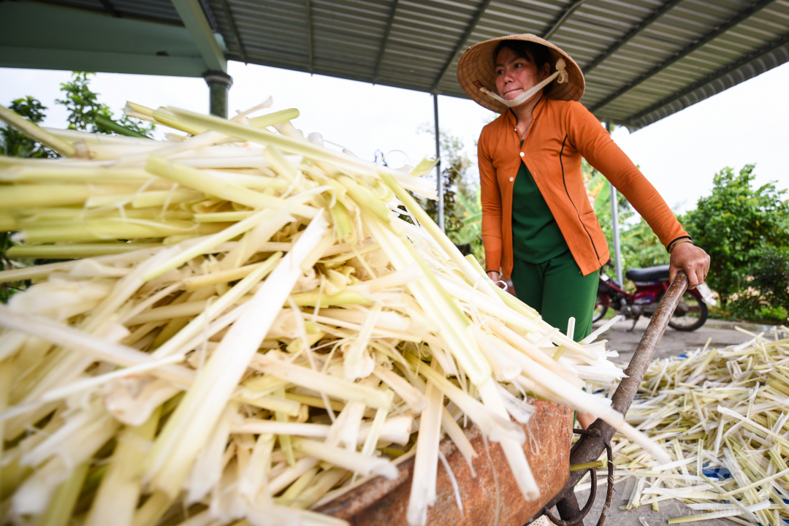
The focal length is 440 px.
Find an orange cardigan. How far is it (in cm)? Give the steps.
Location: (559, 181)
Endpoints: (479, 156), (686, 231)
Size in the image = √((686 - 479)² + (231 - 156)²) = 220 px
Physical size ≈ 68.9 cm
Distance = focal length × physical size / size in the image = 440 × 68.9 / 220 = 137.8 cm
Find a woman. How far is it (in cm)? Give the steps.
Location: (552, 181)
Endpoints: (498, 39), (590, 330)
Size in the image = √((590 - 498)² + (330 - 39)²) = 305 px
Physical size ≈ 97.9 cm
Distance = focal length × physical size / size in the image = 440 × 97.9 / 305 = 141.2 cm
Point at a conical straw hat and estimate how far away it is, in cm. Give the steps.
Location: (486, 72)
Endpoints: (457, 69), (582, 76)
Size in the image = √((582 - 457)² + (76 - 69)²) = 125 px
Physical size ≈ 43.4 cm
Distance = focal length × physical size / size in the image = 440 × 43.4 / 125 = 152.8 cm
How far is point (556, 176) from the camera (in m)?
1.379
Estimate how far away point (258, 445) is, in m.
0.704
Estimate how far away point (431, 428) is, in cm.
74.1
